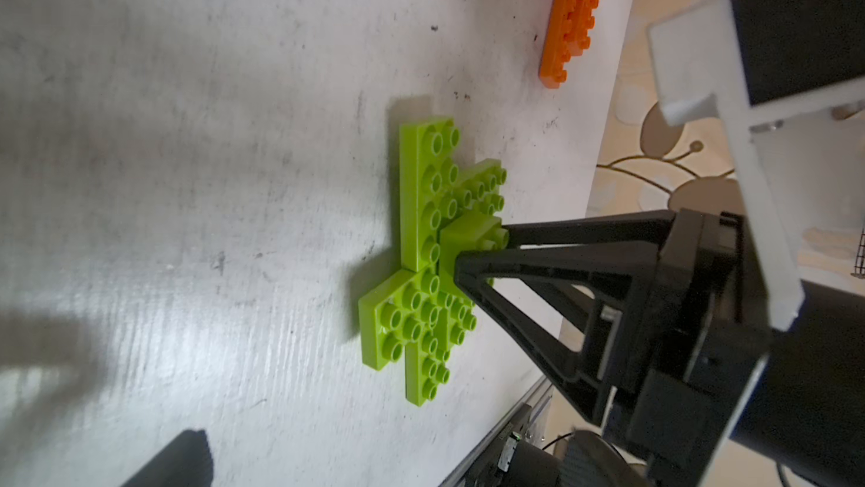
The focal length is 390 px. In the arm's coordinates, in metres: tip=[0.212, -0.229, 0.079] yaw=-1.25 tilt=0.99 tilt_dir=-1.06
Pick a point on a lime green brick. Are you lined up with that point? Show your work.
Lime green brick: at (403, 305)
Where the gripper would land if lowered straight down: (225, 358)
Error right in the image ≈ 0.074 m
Error up in the image ≈ -0.009 m (measured parallel to the ground, though from here the point appears above the landing spot)
Image right, in the arm's axes = (cos(yaw), sin(yaw)) = (cos(-1.25), sin(-1.25)) = (0.315, -0.949)
Image up, in the arm's axes = (-sin(yaw), cos(yaw)) = (0.949, 0.315)
Move = error right × image right + error up × image up = 0.074 × (0.315, -0.949) + (-0.009) × (0.949, 0.315) = (0.015, -0.073) m
Goal = tip + move = (0.212, -0.229) + (0.015, -0.073) = (0.227, -0.302) m
Length of the move = √(0.015² + (-0.073)²) = 0.075 m
Lined up (within 0.02 m)? 0.075 ≥ 0.02, so no
